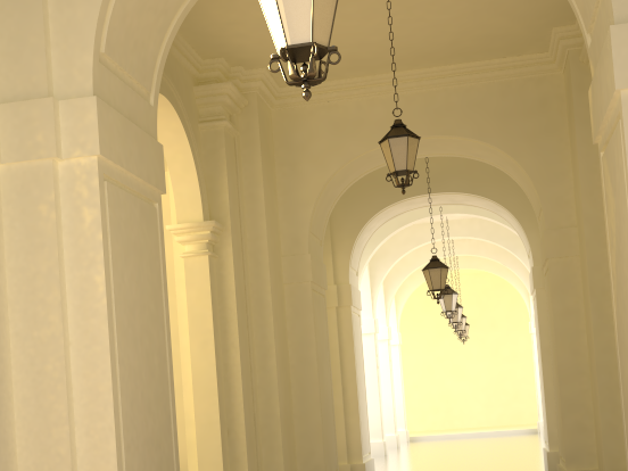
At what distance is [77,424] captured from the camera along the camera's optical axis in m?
6.95

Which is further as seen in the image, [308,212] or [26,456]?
[308,212]

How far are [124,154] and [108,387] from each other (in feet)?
6.02

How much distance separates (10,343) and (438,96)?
988 cm

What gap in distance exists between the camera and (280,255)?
15.5 metres

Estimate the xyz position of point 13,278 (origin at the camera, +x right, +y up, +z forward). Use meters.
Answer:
(-2.14, -0.31, 7.09)

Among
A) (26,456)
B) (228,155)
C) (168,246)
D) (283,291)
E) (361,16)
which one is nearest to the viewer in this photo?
(26,456)

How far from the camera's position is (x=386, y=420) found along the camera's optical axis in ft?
105

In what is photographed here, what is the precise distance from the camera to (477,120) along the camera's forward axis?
1541 cm

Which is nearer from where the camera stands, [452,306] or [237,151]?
[237,151]

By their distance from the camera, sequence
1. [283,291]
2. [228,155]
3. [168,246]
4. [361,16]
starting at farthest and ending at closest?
[168,246] → [283,291] → [228,155] → [361,16]

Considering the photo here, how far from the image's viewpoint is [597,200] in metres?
13.9

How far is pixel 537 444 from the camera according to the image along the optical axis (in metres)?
28.5

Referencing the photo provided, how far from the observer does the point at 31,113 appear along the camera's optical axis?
7.21 metres

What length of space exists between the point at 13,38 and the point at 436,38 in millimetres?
7986

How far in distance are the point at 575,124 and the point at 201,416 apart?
6.55 meters

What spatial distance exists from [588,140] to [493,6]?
2.35 m

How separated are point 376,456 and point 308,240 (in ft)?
46.2

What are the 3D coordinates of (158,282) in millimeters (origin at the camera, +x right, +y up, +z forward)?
(-1285, -395, 8235)

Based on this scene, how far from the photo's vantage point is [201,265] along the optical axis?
44.7 feet

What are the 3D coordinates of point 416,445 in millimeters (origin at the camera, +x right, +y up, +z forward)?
(3445, -7007, 32771)

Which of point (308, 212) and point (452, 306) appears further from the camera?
point (452, 306)

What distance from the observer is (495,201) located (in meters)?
19.7
